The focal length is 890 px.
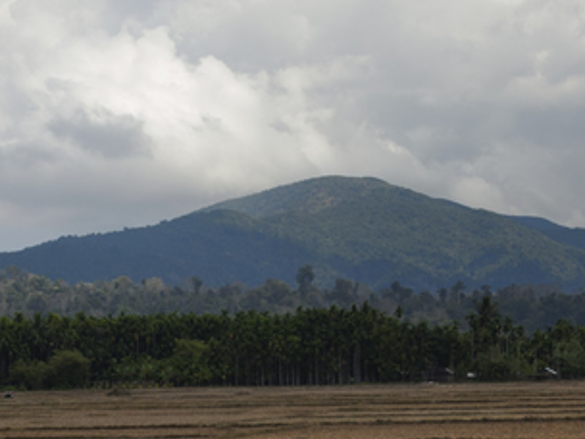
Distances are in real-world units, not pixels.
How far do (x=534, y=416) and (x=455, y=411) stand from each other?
7.96 meters

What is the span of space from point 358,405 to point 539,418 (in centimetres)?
2160

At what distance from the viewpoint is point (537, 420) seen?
4851 cm

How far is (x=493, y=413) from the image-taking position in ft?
182

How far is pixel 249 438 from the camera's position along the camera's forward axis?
44117mm

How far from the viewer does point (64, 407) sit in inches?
3081

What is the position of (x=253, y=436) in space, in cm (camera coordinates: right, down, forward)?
(-195, 1091, 4508)

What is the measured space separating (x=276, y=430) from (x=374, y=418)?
784 centimetres

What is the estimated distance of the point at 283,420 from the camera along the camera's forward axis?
54981mm

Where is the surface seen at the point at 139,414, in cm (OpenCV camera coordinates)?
(-1086, 1397, 6438)

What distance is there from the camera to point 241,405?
75.2m

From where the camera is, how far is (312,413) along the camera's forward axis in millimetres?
61759

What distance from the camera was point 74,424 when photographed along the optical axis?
5548cm

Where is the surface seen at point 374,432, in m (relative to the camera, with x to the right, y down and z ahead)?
(4.11, 10.66, 44.49)

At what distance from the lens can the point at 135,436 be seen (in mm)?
46197
